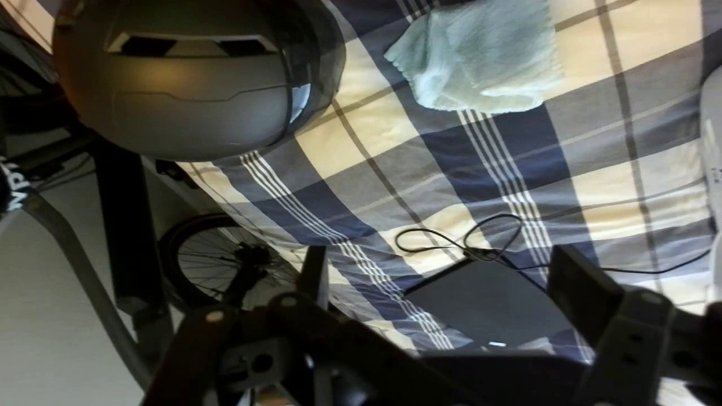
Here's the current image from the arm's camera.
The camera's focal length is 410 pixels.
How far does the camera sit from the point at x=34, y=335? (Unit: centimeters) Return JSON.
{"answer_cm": 96.2}
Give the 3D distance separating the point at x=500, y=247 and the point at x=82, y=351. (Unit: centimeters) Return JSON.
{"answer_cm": 101.6}
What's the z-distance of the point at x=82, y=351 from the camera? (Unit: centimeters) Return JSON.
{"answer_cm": 101.7}
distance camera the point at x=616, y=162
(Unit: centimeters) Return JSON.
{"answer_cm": 56.7}
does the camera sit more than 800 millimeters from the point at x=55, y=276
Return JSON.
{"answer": true}
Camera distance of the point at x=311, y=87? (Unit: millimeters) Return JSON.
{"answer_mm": 481}
